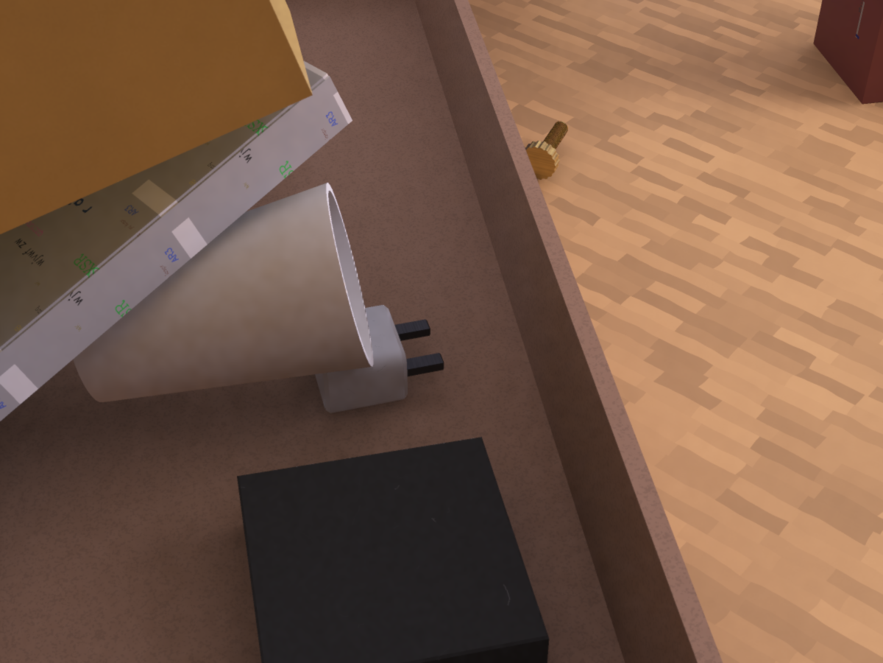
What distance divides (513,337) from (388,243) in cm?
8.8

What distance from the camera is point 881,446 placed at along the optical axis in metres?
0.518

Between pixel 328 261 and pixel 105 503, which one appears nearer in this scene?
pixel 328 261

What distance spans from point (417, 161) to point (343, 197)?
0.048 metres

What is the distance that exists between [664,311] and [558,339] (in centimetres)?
11.0

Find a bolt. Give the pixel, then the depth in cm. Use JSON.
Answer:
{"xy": [547, 152], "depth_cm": 64.7}

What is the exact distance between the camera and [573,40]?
2.519ft

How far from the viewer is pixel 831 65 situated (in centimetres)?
74.2

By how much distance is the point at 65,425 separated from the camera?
52.5cm

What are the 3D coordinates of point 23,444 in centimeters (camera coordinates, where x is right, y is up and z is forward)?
(-16.6, -4.5, 51.7)

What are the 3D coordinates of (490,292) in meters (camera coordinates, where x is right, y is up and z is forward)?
(0.022, 0.018, 0.587)

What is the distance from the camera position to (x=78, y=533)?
0.482 metres

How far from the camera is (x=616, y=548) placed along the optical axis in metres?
0.432

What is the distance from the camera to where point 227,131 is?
0.342 meters

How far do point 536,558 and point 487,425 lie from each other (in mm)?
70

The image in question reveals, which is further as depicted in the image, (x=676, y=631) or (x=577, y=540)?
(x=577, y=540)

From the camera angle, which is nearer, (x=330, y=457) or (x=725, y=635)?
(x=725, y=635)

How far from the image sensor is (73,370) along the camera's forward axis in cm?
54.9
